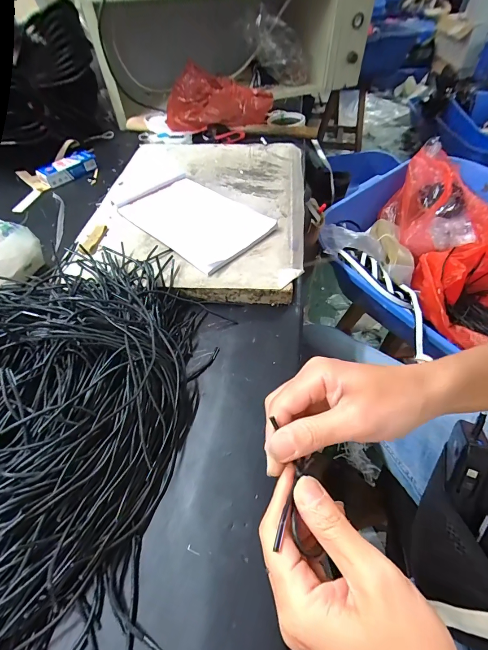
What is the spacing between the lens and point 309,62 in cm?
92.5

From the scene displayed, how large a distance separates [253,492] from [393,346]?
27.38 inches

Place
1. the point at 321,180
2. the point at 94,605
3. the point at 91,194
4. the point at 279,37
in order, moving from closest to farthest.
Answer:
the point at 94,605, the point at 91,194, the point at 321,180, the point at 279,37

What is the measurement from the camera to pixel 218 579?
0.708 ft

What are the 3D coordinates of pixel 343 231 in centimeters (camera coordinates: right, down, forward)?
(18.4, -17.1, 57.4)

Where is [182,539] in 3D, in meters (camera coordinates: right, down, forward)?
(-0.046, 0.160, 0.232)

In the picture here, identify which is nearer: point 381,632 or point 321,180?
point 381,632

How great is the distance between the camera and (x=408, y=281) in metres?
0.607

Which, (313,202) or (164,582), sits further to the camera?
(313,202)

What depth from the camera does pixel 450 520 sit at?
0.286 metres

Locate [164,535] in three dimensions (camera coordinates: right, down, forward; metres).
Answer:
(-0.060, 0.159, 0.235)

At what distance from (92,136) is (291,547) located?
87.1 centimetres

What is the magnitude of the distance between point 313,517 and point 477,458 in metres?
0.205

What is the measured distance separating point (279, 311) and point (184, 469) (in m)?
0.198

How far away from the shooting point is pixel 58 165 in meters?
0.590

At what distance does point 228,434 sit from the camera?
0.278 metres

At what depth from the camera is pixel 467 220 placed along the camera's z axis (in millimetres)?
689

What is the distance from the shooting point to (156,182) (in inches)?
20.50

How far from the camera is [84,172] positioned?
0.612 metres

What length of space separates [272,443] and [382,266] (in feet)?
1.744

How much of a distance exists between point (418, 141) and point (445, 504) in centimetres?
260.8

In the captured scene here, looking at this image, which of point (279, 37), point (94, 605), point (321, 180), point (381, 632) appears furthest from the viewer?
point (279, 37)

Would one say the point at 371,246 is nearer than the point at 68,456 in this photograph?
No
